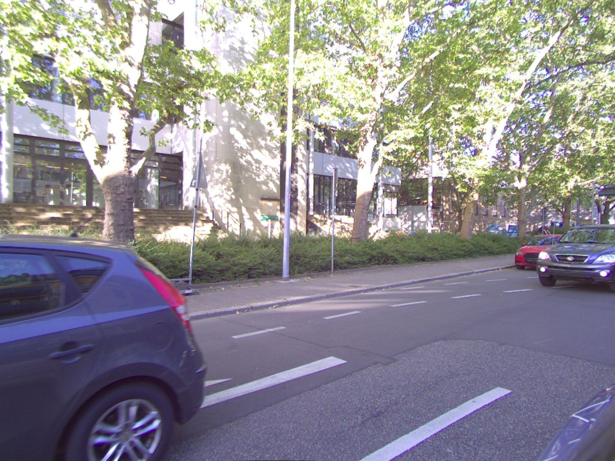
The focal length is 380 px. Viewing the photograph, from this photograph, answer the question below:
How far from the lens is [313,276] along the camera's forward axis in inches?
444

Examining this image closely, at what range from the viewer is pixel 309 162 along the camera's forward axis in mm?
24141

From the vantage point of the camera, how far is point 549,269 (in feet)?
35.7

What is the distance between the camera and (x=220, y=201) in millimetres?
18763

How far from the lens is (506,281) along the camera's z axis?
1166 cm

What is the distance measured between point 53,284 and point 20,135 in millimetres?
18004

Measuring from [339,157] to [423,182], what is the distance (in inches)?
906

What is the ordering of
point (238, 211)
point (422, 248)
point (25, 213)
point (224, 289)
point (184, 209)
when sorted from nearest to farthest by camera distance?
point (224, 289)
point (25, 213)
point (422, 248)
point (184, 209)
point (238, 211)

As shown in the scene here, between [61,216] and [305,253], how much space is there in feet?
30.0

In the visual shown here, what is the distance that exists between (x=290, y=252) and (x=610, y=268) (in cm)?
789

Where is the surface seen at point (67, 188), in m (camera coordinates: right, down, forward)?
(-13.88, -2.37, 21.07)

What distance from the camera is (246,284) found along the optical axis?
958 centimetres

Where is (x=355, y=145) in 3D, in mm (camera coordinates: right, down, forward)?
(1698, -2898, 13682)

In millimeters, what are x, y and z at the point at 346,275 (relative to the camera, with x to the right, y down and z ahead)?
(1165, 1311, 11794)

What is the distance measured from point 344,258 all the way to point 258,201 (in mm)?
8545

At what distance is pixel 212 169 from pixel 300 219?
5989 millimetres

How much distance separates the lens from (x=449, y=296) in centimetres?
904

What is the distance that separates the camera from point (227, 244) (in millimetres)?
10700

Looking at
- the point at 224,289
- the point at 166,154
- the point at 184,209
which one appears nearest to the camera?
the point at 224,289

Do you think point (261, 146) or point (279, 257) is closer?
point (279, 257)

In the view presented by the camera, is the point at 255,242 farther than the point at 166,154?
No

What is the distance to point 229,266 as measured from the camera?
388 inches

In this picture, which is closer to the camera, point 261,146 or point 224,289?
point 224,289
